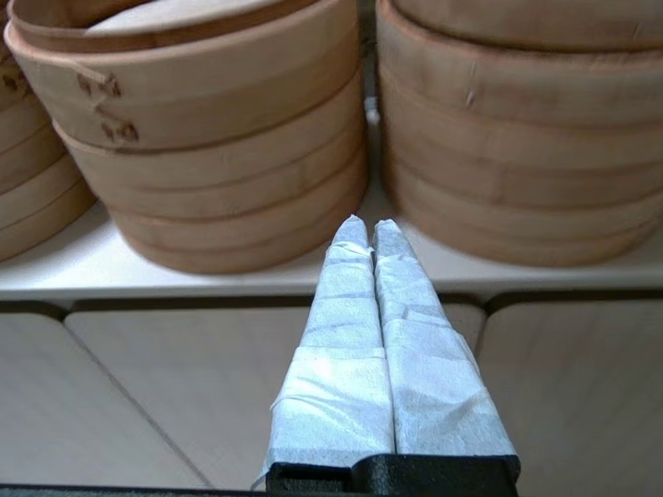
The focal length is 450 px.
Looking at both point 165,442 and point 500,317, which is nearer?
point 500,317

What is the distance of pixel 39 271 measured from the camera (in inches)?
17.65

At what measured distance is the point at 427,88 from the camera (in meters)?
0.321

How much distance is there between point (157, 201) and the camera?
360 millimetres

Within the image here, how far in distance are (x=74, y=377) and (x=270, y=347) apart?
0.274 metres

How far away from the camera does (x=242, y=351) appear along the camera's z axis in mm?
482

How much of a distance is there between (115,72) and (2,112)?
0.195m

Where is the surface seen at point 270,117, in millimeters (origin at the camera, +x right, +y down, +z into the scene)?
(-43, -92, 317)

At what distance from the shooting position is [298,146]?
0.345 m

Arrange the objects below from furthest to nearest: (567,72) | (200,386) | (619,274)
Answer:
1. (200,386)
2. (619,274)
3. (567,72)

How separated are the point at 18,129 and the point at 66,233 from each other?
0.379ft

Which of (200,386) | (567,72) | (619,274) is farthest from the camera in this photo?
(200,386)

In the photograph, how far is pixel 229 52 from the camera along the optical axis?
0.903 ft

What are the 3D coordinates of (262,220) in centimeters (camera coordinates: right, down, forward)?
(-5.8, -2.3, 37.7)

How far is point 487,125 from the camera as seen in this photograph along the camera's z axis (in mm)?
308

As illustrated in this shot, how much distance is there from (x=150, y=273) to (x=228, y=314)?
0.085 meters

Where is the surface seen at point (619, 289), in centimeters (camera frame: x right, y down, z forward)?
(25.3, 3.6, 39.2)

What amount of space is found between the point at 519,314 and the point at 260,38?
1.039 ft

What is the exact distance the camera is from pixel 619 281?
37.8 cm

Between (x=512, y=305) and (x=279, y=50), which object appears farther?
(x=512, y=305)

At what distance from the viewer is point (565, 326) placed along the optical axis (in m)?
0.417

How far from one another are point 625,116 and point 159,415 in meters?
0.636
